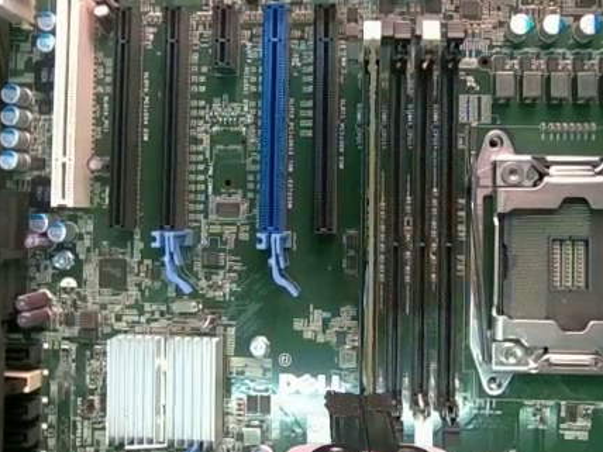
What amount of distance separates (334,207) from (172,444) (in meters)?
0.115

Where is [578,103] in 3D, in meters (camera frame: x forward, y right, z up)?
(0.212, 0.110, 0.049)

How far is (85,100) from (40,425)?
137mm

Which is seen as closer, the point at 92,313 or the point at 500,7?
the point at 500,7

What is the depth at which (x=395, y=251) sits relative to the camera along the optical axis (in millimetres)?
220

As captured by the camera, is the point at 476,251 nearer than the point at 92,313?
Yes

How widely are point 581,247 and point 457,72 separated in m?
0.084

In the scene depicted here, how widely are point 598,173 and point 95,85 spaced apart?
0.208 metres

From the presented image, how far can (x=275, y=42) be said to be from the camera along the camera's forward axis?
8.53 inches

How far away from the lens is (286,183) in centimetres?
22.6

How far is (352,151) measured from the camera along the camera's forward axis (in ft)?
0.735

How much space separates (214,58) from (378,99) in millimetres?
67

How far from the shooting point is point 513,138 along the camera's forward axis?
0.707 feet

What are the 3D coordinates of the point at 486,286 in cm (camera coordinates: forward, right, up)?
(21.6, 7.3, -2.4)

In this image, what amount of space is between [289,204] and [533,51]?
4.57 inches

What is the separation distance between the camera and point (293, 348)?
0.749ft

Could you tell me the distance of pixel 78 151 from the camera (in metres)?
0.225

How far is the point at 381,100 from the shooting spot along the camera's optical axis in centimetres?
22.0

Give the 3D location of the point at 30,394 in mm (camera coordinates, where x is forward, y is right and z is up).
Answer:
(240, -112, -70)

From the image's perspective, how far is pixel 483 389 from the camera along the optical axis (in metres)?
0.219
